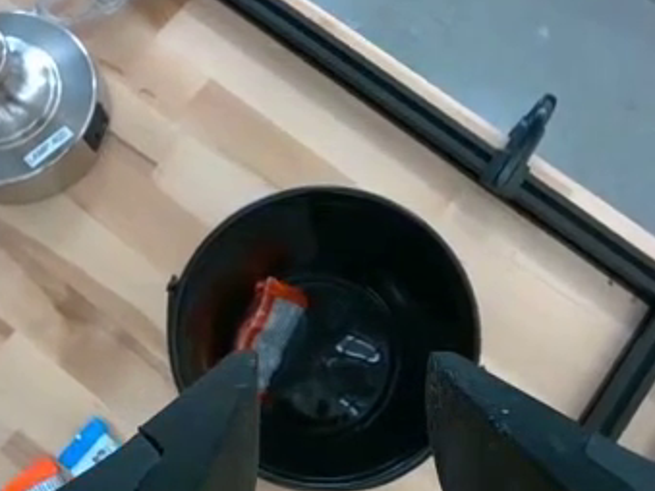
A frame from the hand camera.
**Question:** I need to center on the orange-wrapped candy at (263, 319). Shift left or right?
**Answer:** Should be left.

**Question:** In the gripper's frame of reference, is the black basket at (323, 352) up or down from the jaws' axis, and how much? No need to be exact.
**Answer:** The gripper should go 13 cm down.

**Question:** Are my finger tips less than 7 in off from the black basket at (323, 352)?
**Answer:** No

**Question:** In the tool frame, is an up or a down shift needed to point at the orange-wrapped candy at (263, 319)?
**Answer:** Move down.

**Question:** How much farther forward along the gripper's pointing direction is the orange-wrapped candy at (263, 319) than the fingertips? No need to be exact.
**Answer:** 27 cm.

